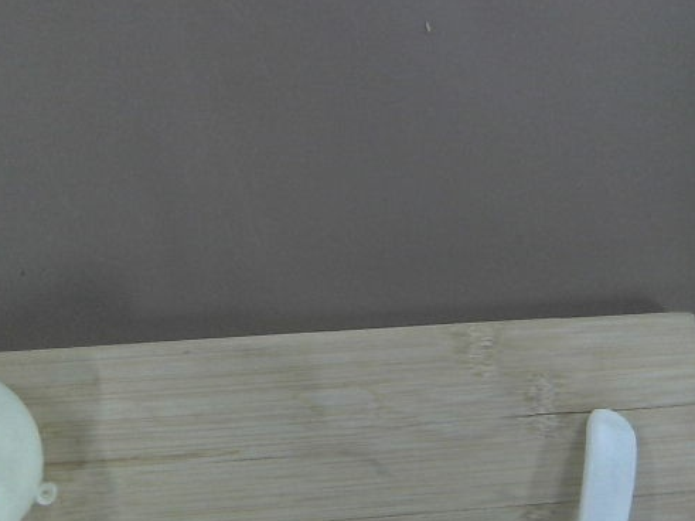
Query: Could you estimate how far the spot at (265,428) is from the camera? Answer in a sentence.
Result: Relative to the camera, the spot at (265,428) sits at a depth of 24cm.
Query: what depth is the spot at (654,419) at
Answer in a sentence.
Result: Measured from the camera, the spot at (654,419) is 24cm away.
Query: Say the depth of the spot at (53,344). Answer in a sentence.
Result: The spot at (53,344) sits 25cm from the camera.
